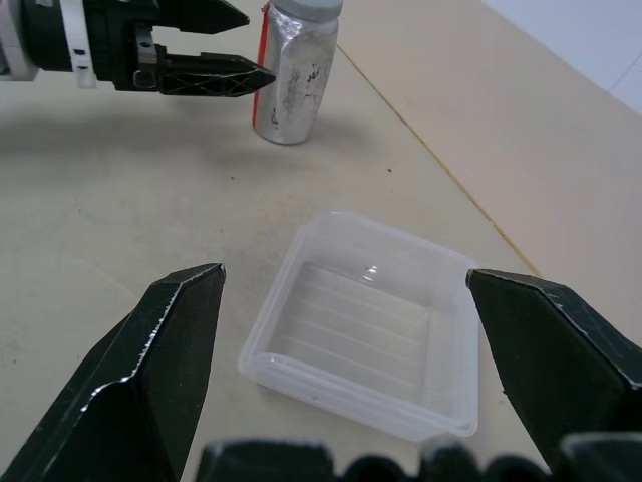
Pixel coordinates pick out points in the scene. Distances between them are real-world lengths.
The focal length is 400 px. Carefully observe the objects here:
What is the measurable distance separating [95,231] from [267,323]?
0.400ft

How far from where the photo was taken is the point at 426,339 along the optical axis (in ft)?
0.783

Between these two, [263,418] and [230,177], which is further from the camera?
[230,177]

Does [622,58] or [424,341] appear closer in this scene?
[424,341]

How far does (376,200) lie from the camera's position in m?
0.312

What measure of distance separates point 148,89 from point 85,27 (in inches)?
1.77

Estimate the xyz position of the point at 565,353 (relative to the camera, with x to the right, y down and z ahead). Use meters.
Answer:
(0.043, 0.019, 0.067)

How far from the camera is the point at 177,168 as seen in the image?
11.30 inches

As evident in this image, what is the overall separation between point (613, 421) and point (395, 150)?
32.4 centimetres

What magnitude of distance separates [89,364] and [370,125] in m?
0.358

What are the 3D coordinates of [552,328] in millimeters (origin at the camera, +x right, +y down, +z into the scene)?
(42, 16, 71)

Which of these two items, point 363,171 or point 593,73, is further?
point 593,73

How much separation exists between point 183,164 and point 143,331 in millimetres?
248

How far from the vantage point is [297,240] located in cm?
25.2

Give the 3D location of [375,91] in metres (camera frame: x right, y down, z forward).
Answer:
(0.064, -0.160, 0.425)

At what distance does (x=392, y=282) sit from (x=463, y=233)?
88 mm

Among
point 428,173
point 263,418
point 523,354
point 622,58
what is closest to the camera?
point 523,354

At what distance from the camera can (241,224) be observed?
26.5cm

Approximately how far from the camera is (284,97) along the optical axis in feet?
0.945

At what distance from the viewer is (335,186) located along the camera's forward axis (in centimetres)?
31.4

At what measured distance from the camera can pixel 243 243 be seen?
25.5 cm

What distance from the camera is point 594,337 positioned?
0.209 ft

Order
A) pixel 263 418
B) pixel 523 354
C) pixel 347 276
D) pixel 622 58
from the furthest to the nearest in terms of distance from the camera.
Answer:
pixel 622 58, pixel 347 276, pixel 263 418, pixel 523 354
